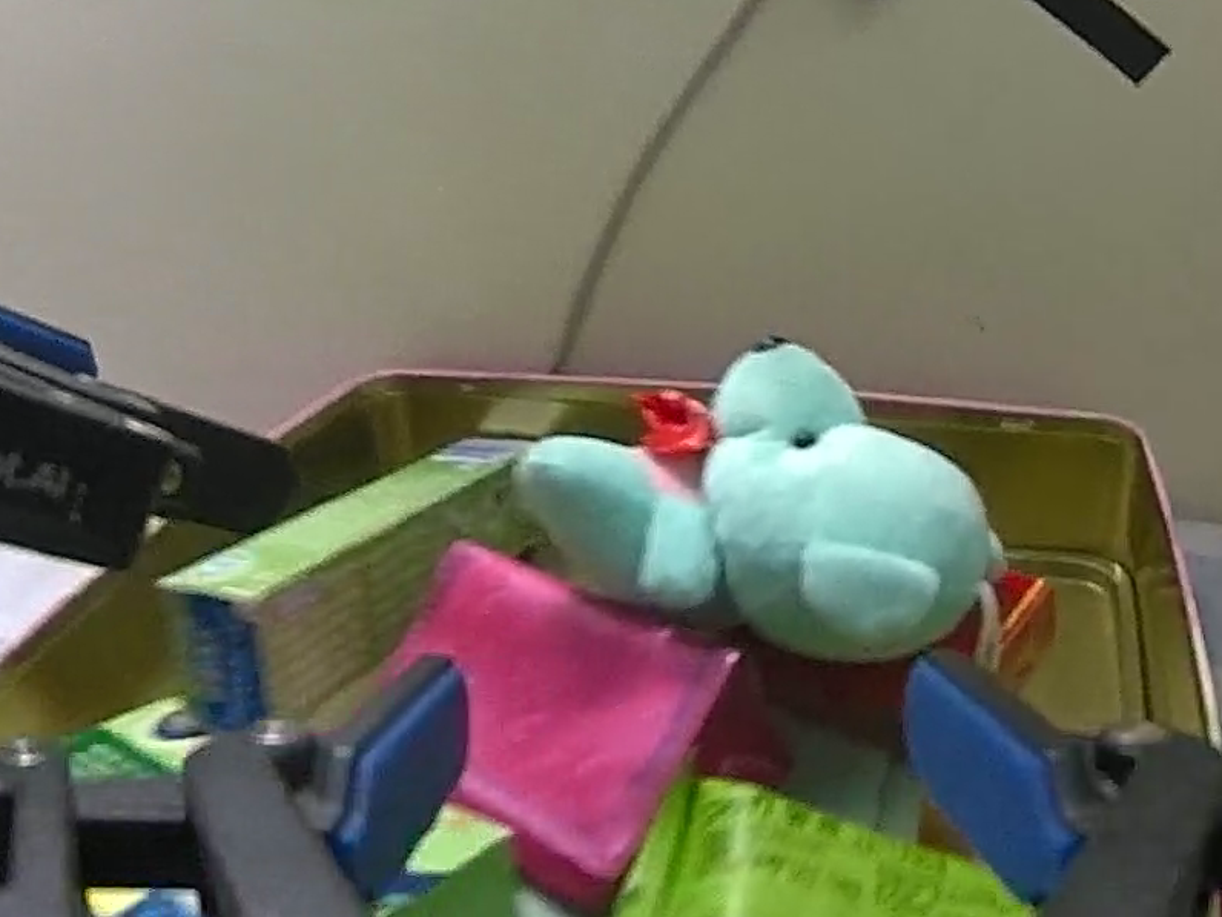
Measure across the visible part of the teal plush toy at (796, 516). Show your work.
True size ≈ 8.4 cm
Opposite edges: (612, 598), (939, 454)
Size in the image = √((939 − 612)² + (598 − 454)²) = 357 px
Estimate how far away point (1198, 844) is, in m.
0.077
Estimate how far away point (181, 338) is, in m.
0.462
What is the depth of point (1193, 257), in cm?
39.0
